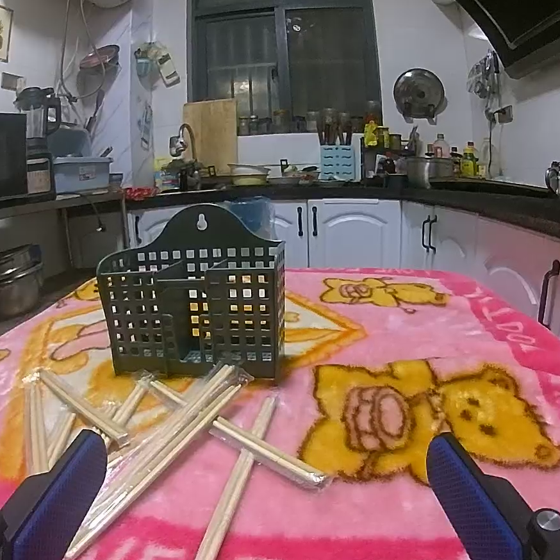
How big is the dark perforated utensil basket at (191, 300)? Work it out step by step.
Actual span ≈ 17.4 cm
Edges: (188, 375), (193, 206)
Span in the image = √((193 − 188)² + (375 − 206)²) = 169 px
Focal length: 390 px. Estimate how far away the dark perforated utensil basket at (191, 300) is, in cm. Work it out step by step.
Depth = focal length × actual span ÷ span in the image = 390 × 17.4 ÷ 169 = 40.2 cm
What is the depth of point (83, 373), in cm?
39.3
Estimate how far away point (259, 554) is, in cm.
18.1
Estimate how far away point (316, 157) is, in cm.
203.8
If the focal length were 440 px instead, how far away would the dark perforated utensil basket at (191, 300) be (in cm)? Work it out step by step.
Depth = focal length × actual span ÷ span in the image = 440 × 17.4 ÷ 169 = 45.3 cm
